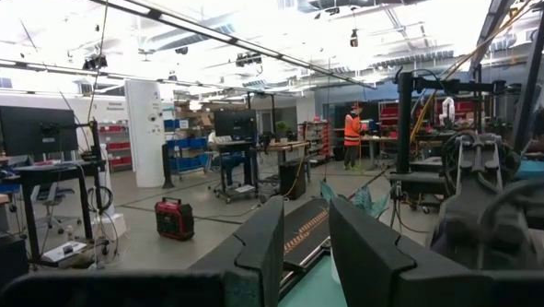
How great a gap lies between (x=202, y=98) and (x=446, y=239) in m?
5.868

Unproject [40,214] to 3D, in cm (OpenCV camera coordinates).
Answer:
(-245.7, 64.5, 319.2)

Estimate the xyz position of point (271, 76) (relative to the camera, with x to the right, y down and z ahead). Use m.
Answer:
(-0.014, -1.455, 5.715)

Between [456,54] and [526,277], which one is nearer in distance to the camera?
[526,277]

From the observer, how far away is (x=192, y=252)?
2.840 meters

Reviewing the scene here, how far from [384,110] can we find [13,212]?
5.259 meters

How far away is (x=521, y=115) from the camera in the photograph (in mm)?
799

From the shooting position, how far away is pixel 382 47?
17.242 ft

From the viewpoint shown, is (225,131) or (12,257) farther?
(225,131)

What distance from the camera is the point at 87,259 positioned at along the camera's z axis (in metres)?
2.663

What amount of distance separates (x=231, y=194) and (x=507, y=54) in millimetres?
4346

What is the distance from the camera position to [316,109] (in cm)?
582.1

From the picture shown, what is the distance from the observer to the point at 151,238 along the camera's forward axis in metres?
3.249

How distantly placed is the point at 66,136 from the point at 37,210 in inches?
42.84

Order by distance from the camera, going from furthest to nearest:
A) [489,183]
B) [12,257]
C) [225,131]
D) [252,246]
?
[225,131] → [12,257] → [489,183] → [252,246]

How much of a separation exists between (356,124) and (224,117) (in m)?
2.403

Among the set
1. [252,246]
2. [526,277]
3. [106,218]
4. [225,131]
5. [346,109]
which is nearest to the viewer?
[526,277]

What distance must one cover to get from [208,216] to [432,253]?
3.961 metres

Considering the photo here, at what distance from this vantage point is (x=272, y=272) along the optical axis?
73 millimetres

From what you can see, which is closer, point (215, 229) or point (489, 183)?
point (489, 183)

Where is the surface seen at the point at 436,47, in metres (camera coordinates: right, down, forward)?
(2.833, -1.819, 5.026)

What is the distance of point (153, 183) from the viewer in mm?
5432

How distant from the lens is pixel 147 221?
3.822 meters
